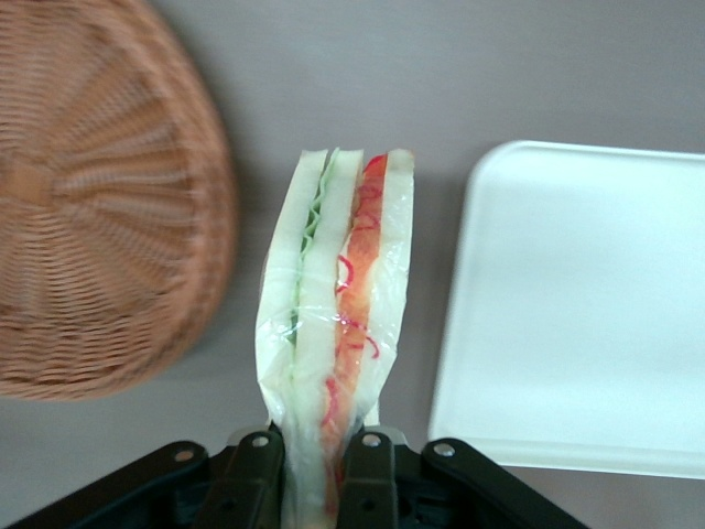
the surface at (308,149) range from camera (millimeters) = 286
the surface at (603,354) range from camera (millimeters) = 335
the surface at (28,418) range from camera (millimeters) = 372
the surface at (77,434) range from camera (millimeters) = 377
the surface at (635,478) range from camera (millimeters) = 380
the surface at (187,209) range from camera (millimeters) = 286
